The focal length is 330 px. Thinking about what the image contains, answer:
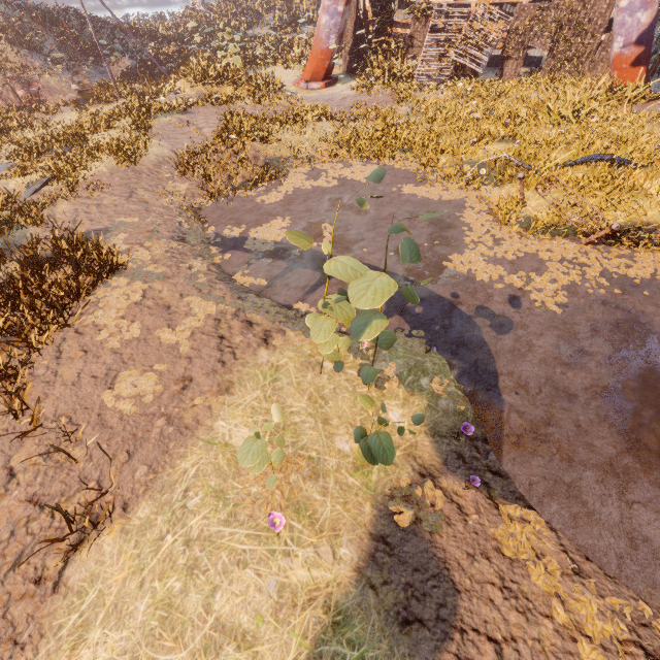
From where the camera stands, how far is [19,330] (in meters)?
5.61

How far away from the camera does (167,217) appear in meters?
8.88

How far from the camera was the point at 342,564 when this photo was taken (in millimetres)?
3523

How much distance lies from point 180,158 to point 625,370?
13955 millimetres

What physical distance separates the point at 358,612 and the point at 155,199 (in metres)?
10.7

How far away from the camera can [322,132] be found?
13.4m

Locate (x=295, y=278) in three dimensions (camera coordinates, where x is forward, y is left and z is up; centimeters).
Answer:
(752, 79, 116)

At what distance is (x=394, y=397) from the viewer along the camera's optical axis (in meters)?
5.16

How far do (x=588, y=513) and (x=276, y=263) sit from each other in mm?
7073

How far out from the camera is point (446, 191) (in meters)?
10.3

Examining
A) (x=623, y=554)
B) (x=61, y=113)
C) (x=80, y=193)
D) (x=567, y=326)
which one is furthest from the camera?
(x=61, y=113)

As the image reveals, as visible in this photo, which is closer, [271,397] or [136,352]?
[271,397]

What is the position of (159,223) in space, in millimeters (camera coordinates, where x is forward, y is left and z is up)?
(8609, 4453, 2785)

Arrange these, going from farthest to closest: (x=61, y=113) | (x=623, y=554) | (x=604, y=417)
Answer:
(x=61, y=113), (x=604, y=417), (x=623, y=554)

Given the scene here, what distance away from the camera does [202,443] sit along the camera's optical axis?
438 cm

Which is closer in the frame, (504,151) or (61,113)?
(504,151)

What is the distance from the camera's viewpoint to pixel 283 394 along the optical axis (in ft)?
16.5

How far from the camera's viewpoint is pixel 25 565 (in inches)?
138

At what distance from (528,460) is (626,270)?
5640 mm

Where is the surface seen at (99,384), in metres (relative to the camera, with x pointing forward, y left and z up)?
(5.09, 3.56, -0.84)

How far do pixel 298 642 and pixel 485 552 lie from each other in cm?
221

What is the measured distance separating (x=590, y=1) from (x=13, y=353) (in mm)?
24465

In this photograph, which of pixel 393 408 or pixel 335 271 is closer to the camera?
pixel 335 271
